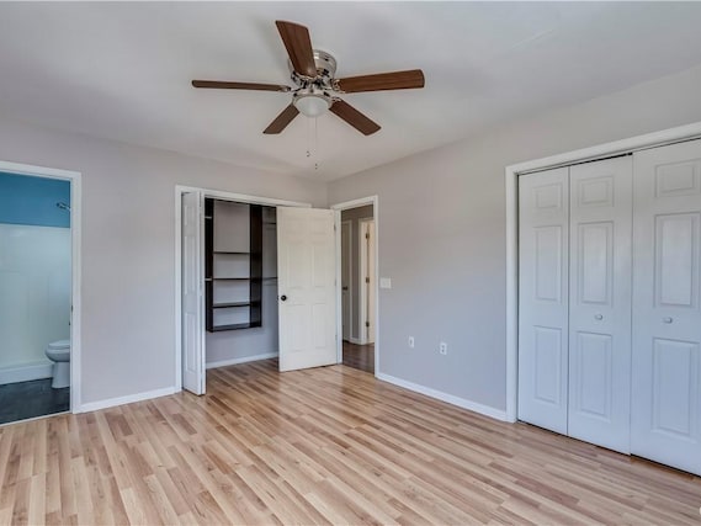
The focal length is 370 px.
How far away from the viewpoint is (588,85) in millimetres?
2406

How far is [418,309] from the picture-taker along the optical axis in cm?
383

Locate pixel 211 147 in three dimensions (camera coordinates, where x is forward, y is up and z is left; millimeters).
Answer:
(3702, 1149, 1381)

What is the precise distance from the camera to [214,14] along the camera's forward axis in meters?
1.76

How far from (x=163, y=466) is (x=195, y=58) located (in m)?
2.51

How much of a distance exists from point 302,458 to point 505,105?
287 cm

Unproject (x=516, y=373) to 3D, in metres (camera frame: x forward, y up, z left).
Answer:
(3.06, -0.92, -1.38)

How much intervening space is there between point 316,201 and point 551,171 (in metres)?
3.00

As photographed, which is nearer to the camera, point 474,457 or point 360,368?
point 474,457

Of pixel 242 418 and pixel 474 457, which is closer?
pixel 474 457

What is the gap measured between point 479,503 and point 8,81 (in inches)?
151

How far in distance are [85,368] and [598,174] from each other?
4462mm

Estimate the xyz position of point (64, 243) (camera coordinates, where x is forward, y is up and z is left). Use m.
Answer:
(4.47, 0.23, 3.41)

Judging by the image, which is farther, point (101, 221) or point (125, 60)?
point (101, 221)

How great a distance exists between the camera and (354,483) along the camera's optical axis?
2195 millimetres

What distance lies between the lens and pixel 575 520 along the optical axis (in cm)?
185

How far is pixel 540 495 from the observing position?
2.06 m

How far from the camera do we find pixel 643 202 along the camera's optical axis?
2411mm

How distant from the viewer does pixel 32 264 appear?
4.27 meters

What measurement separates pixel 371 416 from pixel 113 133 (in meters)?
3.37

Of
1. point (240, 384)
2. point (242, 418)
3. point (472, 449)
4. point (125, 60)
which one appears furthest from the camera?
point (240, 384)

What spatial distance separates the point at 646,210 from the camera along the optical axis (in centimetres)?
240

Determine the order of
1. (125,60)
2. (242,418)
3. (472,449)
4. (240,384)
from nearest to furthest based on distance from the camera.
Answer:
(125,60) < (472,449) < (242,418) < (240,384)
